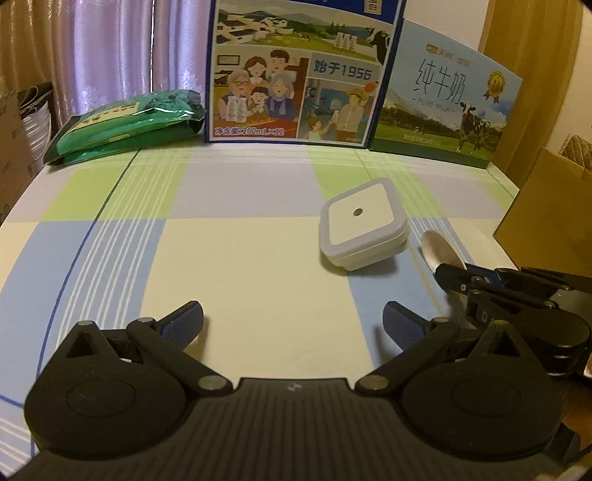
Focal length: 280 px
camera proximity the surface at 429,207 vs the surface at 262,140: The surface at 429,207
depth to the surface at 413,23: 24.5 cm
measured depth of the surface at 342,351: 16.0 cm
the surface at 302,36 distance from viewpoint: 25.1 cm
